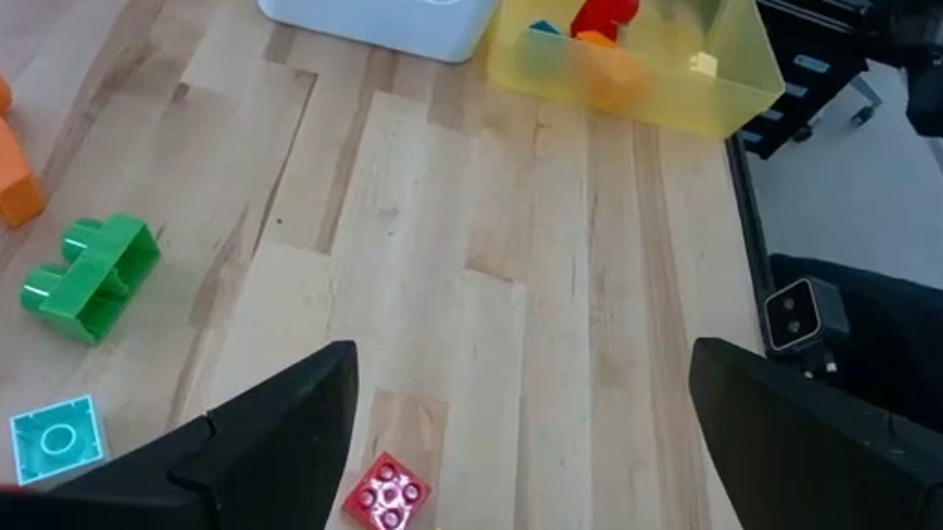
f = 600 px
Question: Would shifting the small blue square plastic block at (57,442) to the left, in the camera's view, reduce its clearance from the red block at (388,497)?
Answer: No.

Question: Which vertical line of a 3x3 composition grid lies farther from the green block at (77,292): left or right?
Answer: Right.

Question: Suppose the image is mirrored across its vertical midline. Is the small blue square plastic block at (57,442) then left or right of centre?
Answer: Right.

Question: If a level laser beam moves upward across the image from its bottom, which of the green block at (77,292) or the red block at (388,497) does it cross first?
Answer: The red block.

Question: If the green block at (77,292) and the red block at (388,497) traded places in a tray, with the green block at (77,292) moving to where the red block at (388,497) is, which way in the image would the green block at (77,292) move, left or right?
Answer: Right.

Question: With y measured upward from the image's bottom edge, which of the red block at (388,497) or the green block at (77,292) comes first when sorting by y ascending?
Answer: The red block.

